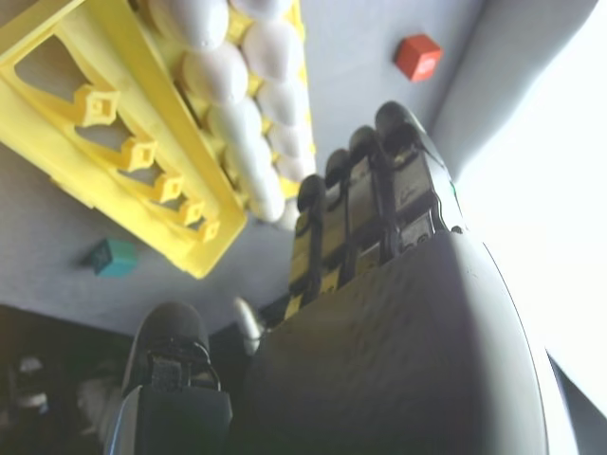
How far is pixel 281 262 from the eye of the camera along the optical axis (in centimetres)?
62.8

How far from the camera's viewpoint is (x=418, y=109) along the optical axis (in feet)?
1.605

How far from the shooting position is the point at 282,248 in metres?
0.580
